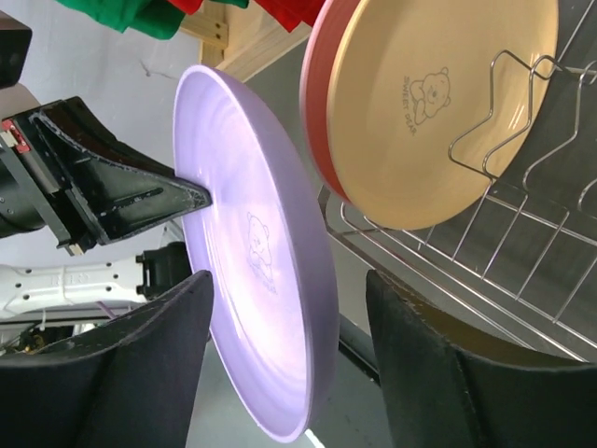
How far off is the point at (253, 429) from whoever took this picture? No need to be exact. About 56 cm.
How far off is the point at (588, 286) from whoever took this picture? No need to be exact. About 27 cm.
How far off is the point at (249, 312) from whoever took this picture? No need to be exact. About 26 cm.
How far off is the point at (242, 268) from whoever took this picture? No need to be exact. About 26 cm.
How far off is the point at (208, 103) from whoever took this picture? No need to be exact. About 21 cm.
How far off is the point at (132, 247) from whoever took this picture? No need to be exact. About 85 cm.
